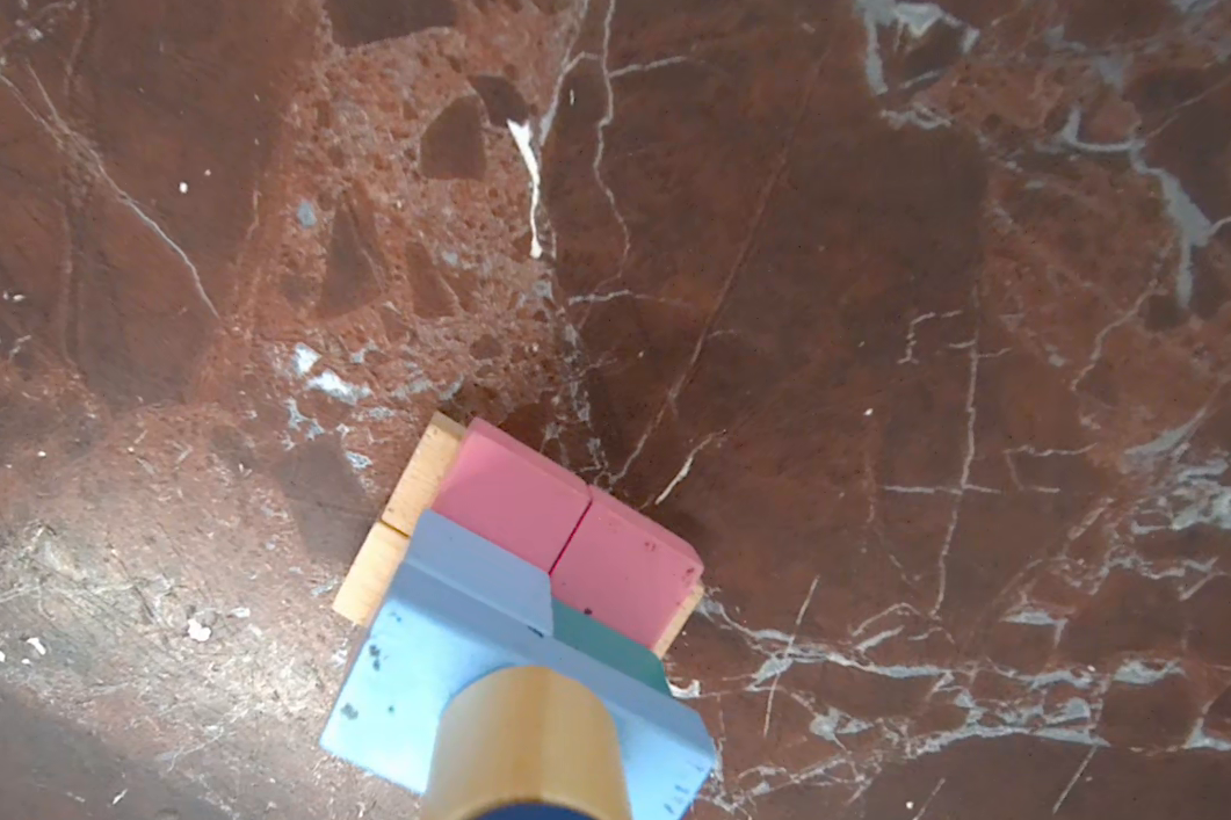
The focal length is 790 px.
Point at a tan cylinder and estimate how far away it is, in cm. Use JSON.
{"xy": [525, 733], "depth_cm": 11.0}
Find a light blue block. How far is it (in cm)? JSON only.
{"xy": [448, 632], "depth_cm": 12.4}
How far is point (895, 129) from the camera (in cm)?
17.3
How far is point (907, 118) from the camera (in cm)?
17.2
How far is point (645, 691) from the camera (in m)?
0.139
